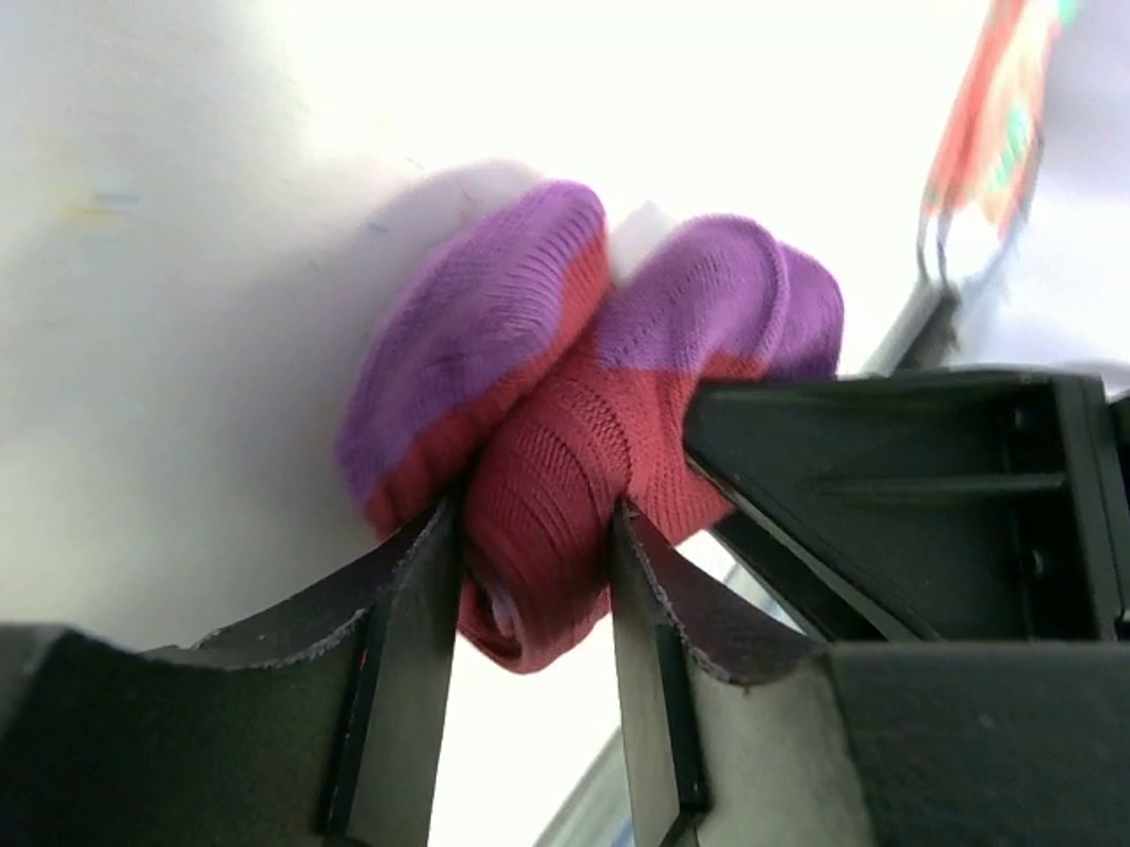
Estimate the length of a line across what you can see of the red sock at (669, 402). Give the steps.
Actual span ~ 11.2 cm
Edges: (466, 636), (800, 252)
Span in the image = sqrt((800 - 466)**2 + (636 - 252)**2) = 509 px
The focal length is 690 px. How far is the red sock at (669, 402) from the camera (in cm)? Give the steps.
Depth = focal length * actual span / span in the image = 690 * 11.2 / 509 = 15.2 cm
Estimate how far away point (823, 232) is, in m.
0.278
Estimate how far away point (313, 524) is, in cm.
13.3
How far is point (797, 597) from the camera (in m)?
0.172
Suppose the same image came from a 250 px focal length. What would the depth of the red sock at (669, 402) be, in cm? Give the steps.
Depth = focal length * actual span / span in the image = 250 * 11.2 / 509 = 5.5 cm
